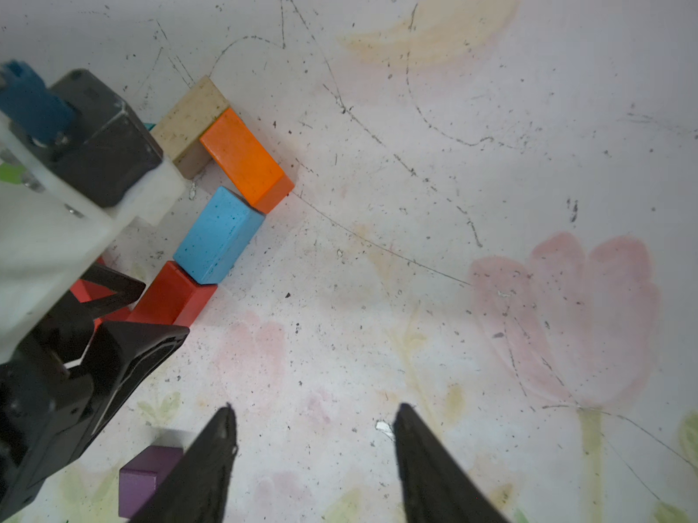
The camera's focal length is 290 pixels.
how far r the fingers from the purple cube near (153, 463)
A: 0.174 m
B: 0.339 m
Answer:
A
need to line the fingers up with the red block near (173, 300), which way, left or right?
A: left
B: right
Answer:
A
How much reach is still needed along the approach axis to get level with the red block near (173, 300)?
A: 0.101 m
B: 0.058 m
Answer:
A
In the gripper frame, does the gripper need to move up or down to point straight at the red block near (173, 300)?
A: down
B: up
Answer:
A
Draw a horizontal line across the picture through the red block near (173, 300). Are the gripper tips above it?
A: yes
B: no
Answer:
B
